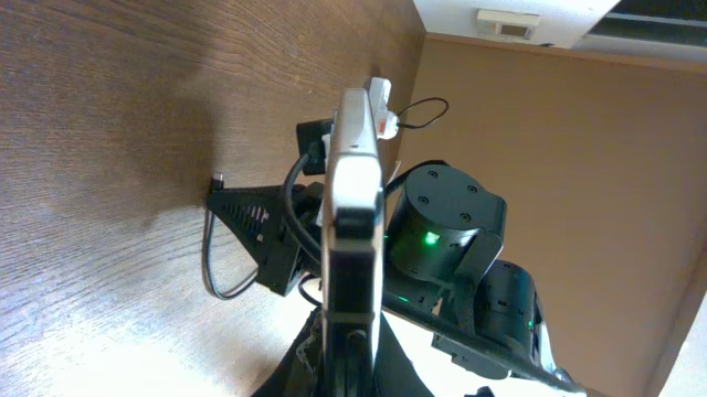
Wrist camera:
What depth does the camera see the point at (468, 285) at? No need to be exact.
246 mm

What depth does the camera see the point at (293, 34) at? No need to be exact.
378 mm

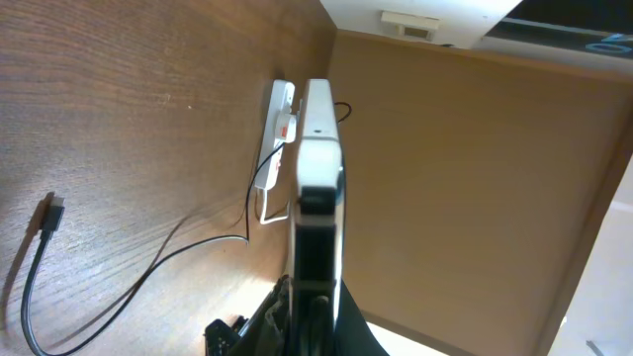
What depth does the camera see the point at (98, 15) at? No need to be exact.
235 mm

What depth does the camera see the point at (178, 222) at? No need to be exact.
403 mm

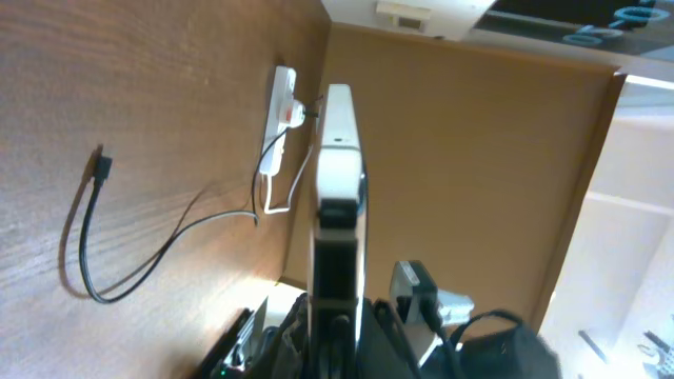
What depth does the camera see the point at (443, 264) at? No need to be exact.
1026 mm

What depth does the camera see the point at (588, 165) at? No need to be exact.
918 mm

